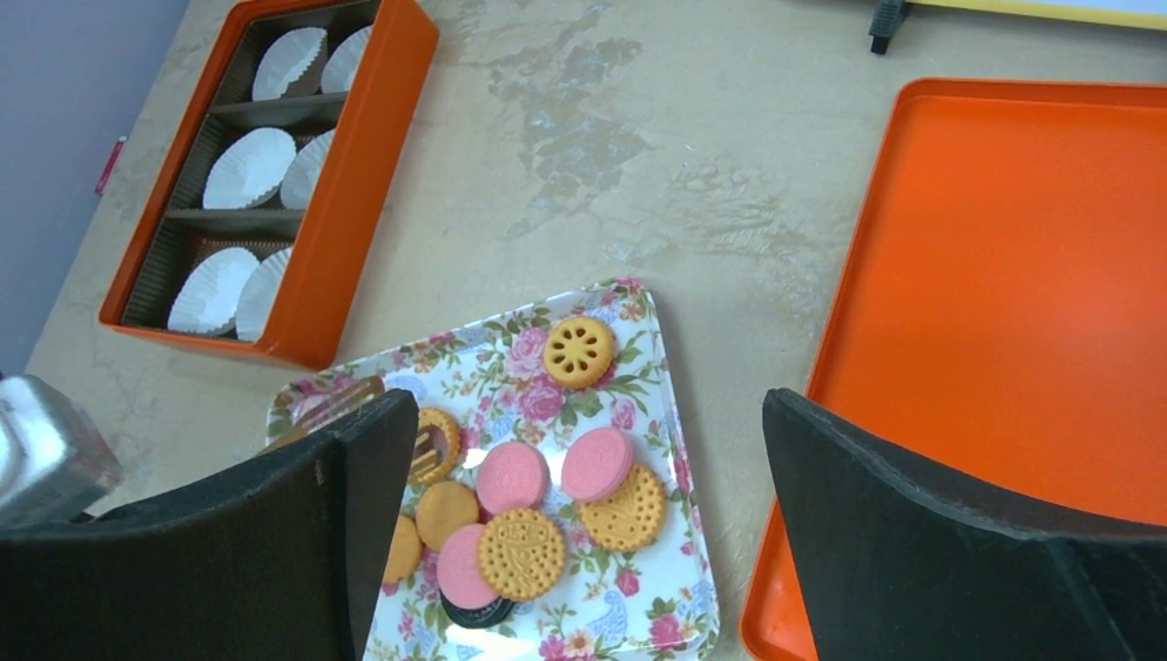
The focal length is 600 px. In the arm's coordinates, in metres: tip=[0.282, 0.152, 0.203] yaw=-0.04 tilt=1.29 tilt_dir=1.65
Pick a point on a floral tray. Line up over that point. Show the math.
Floral tray: pixel (629, 606)
Where the gripper would land: (731, 492)
Error right in the picture ≈ -0.057 m
Error up in the picture ≈ -0.055 m
Picture right, in the arm's axes = (cos(yaw), sin(yaw)) = (cos(-0.04), sin(-0.04)) = (0.999, -0.040)
Picture up, in the arm's axes = (-sin(yaw), cos(yaw)) = (0.040, 0.999)
Move = error right × picture right + error up × picture up = -0.057 × (0.999, -0.040) + (-0.055) × (0.040, 0.999) = (-0.059, -0.053) m
Goal = tip + move = (0.282, 0.152) + (-0.059, -0.053) = (0.223, 0.099) m
Distance to move = √((-0.059)² + (-0.053)²) = 0.079 m
Lined up before moving (within 0.02 m)? 0.079 ≥ 0.02, so no
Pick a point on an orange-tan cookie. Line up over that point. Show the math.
Orange-tan cookie: pixel (581, 343)
Where the gripper would land: (731, 492)
Error right in the picture ≈ -0.080 m
Error up in the picture ≈ 0.090 m
Picture right, in the arm's axes = (cos(yaw), sin(yaw)) = (cos(-0.04), sin(-0.04)) = (0.999, -0.040)
Picture up, in the arm's axes = (-sin(yaw), cos(yaw)) = (0.040, 0.999)
Move = error right × picture right + error up × picture up = -0.080 × (0.999, -0.040) + 0.090 × (0.040, 0.999) = (-0.076, 0.093) m
Goal = tip + move = (0.282, 0.152) + (-0.076, 0.093) = (0.206, 0.245) m
Distance to move = √((-0.076)² + 0.093²) = 0.120 m
Lined up before moving (within 0.02 m)? 0.120 ≥ 0.02, so no
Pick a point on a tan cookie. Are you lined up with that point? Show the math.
Tan cookie: pixel (520, 544)
Where the gripper would land: (731, 492)
Error right in the picture ≈ -0.108 m
Error up in the picture ≈ -0.025 m
Picture right, in the arm's axes = (cos(yaw), sin(yaw)) = (cos(-0.04), sin(-0.04)) = (0.999, -0.040)
Picture up, in the arm's axes = (-sin(yaw), cos(yaw)) = (0.040, 0.999)
Move = error right × picture right + error up × picture up = -0.108 × (0.999, -0.040) + (-0.025) × (0.040, 0.999) = (-0.109, -0.021) m
Goal = tip + move = (0.282, 0.152) + (-0.109, -0.021) = (0.173, 0.131) m
Distance to move = √((-0.109)² + (-0.021)²) = 0.111 m
Lined up (within 0.02 m)? 0.111 ≥ 0.02, so no
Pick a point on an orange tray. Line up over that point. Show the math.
Orange tray: pixel (998, 316)
Where the gripper would land: (731, 492)
Error right in the picture ≈ 0.138 m
Error up in the picture ≈ 0.078 m
Picture right, in the arm's axes = (cos(yaw), sin(yaw)) = (cos(-0.04), sin(-0.04)) = (0.999, -0.040)
Picture up, in the arm's axes = (-sin(yaw), cos(yaw)) = (0.040, 0.999)
Move = error right × picture right + error up × picture up = 0.138 × (0.999, -0.040) + 0.078 × (0.040, 0.999) = (0.141, 0.072) m
Goal = tip + move = (0.282, 0.152) + (0.141, 0.072) = (0.423, 0.224) m
Distance to move = √(0.141² + 0.072²) = 0.158 m
Lined up before moving (within 0.02 m)? 0.158 ≥ 0.02, so no
